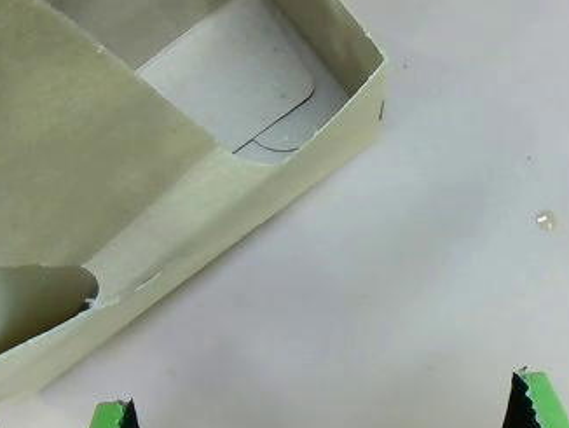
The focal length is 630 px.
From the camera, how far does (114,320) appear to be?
221 mm

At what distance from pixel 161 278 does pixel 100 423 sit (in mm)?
90

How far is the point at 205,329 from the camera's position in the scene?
244 millimetres

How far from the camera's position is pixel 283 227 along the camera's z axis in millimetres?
243

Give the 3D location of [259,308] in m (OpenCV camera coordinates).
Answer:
(-0.010, 0.036, 0.241)

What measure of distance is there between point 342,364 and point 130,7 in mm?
155

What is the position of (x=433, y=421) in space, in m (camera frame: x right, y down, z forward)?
(0.057, 0.078, 0.227)

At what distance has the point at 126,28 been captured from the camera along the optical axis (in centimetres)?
23.0

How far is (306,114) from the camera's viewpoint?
0.246 metres

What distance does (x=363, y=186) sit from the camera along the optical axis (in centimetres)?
24.0

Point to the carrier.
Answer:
(253,198)

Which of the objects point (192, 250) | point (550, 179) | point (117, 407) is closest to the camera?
point (117, 407)

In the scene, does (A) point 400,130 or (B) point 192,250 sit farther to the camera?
(A) point 400,130

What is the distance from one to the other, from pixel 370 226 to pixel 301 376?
6.3 cm

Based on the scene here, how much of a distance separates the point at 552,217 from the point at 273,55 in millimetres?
127

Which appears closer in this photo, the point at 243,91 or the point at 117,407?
the point at 117,407

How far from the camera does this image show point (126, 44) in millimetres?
239

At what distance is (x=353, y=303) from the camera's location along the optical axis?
23.6cm
